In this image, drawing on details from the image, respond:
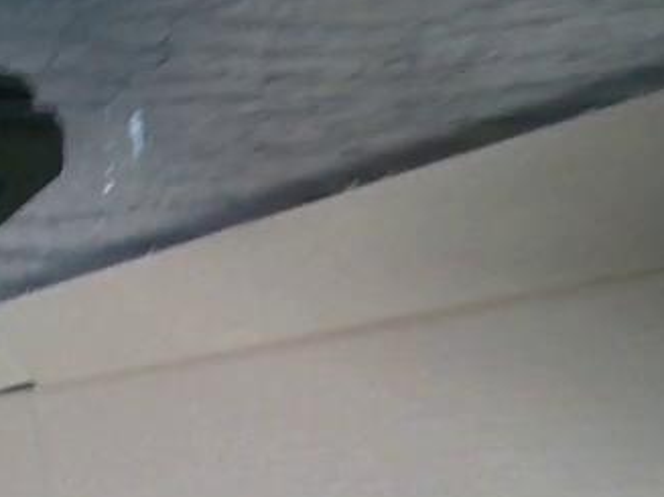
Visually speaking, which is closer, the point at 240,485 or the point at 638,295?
the point at 638,295

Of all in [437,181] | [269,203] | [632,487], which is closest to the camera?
[632,487]

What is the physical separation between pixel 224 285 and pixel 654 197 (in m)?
0.10

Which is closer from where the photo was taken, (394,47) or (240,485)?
(394,47)

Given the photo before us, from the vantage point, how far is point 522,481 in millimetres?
156

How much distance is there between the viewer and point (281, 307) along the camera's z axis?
0.19 meters

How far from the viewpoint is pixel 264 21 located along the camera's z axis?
0.19m

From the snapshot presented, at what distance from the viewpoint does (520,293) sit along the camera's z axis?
15.7 centimetres

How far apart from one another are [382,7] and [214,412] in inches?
4.03

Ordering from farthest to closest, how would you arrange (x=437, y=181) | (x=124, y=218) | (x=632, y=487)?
(x=124, y=218) > (x=437, y=181) > (x=632, y=487)

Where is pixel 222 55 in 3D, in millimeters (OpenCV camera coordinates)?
(-27, -46, 196)

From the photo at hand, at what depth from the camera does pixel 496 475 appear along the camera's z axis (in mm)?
159

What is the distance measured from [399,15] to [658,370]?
86 mm

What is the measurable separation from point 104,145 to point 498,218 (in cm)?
11.3

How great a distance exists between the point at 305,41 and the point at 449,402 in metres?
0.09

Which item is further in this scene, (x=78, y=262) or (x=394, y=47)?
(x=78, y=262)

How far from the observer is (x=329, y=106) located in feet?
0.59

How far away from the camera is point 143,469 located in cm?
21.0

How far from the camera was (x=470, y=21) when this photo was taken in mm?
164

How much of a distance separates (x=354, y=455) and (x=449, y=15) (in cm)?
9.4

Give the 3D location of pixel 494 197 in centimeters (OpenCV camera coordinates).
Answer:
(3.1, -0.9, 16.1)

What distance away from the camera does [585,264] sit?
0.496ft

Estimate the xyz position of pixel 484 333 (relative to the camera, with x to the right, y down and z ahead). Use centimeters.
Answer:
(3.0, 1.7, 16.1)
